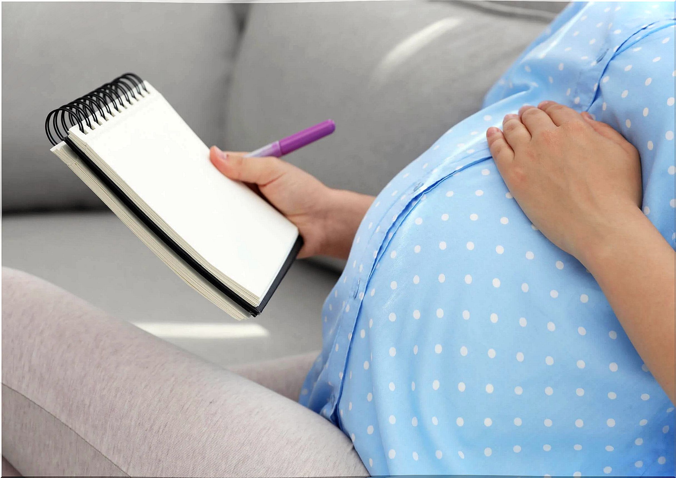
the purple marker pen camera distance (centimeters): 75
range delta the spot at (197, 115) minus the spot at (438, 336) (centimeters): 49
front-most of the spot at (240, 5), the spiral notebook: spiral notebook
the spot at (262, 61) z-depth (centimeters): 96
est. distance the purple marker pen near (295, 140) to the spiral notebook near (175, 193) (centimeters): 21
